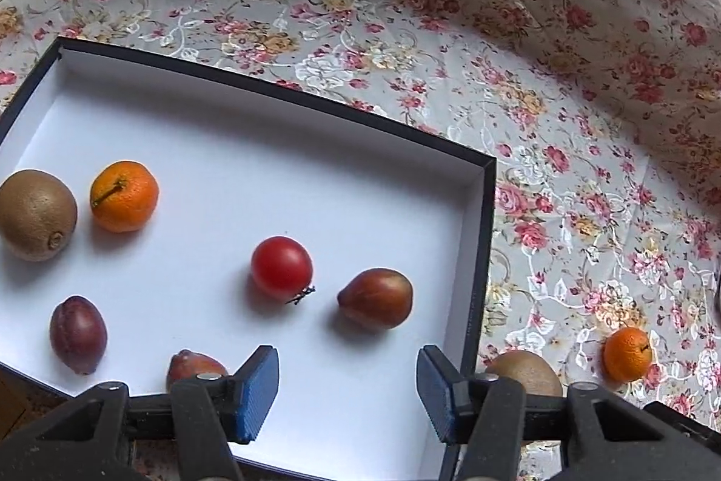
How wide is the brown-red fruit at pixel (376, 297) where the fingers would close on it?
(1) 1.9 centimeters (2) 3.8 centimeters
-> 2
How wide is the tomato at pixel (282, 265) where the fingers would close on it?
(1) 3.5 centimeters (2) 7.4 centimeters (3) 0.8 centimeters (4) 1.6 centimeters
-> 1
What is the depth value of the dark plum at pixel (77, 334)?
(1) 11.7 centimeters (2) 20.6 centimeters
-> 2
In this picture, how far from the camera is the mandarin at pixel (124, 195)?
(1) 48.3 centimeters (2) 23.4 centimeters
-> 2
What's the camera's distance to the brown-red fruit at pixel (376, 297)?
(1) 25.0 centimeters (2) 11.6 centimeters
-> 1
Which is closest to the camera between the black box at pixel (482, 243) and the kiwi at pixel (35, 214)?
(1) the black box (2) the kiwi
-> 2
